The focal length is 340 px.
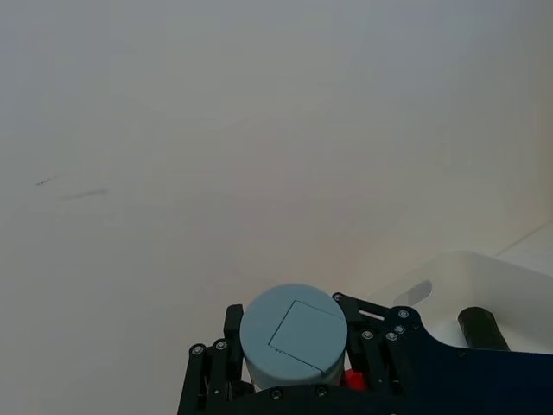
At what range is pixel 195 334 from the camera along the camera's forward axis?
0.416 meters

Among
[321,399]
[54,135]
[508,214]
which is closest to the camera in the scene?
[321,399]

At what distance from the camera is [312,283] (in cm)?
48.3

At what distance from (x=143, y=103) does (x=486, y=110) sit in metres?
0.556

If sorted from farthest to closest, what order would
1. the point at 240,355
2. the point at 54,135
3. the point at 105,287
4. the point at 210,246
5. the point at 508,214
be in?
the point at 508,214 > the point at 210,246 > the point at 105,287 > the point at 54,135 > the point at 240,355

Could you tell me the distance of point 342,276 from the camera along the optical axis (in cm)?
50.6

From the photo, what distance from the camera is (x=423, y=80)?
512 millimetres

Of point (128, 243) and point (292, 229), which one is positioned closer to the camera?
point (128, 243)

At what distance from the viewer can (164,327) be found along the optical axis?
0.398 m

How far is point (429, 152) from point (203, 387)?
1.663 feet

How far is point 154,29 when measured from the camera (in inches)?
13.50

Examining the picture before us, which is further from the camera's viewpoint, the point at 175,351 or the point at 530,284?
the point at 530,284

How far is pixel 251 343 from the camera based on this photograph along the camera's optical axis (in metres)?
0.162

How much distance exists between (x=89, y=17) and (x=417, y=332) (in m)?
0.377

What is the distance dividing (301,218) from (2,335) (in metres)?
0.344

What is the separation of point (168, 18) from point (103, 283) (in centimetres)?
28.5

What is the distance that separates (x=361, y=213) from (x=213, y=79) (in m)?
0.278

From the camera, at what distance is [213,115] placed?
383 mm

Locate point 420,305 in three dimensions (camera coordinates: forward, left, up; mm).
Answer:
(514, -216, -156)

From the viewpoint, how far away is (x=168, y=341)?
0.403m

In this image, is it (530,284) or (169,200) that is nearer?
(169,200)

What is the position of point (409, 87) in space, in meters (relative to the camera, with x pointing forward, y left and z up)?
(0.502, -0.194, 0.170)

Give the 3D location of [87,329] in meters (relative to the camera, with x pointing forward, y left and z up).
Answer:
(0.361, 0.204, -0.136)
